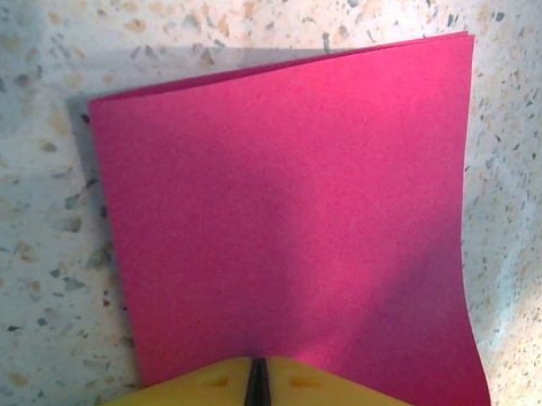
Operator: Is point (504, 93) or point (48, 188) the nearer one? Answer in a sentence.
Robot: Point (48, 188) is in front.
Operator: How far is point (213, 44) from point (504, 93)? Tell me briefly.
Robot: About 93 millimeters.
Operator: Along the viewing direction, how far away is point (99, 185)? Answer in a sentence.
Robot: The depth is 64 millimeters.
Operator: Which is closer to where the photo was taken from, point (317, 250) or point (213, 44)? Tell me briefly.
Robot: Point (213, 44).
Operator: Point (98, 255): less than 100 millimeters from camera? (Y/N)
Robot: Y.
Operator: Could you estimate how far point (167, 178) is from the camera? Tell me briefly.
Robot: 68 millimeters.
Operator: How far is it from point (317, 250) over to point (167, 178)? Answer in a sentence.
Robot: My estimate is 38 millimeters.
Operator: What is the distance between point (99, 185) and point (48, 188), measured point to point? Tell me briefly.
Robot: About 7 millimeters, straight-line.
